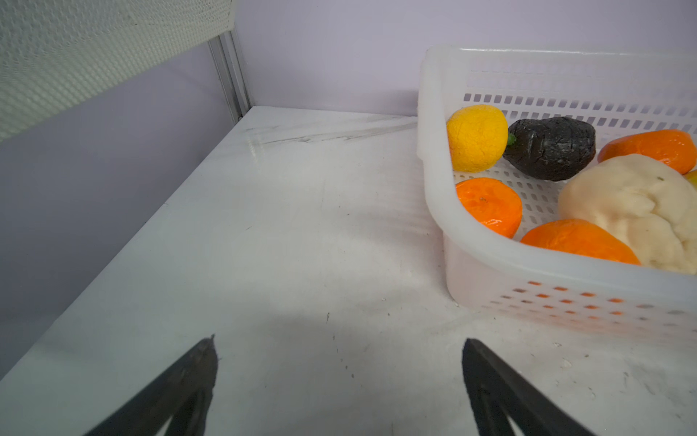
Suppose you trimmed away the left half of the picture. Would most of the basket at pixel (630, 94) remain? yes
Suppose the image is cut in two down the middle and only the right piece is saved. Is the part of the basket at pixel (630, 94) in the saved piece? yes
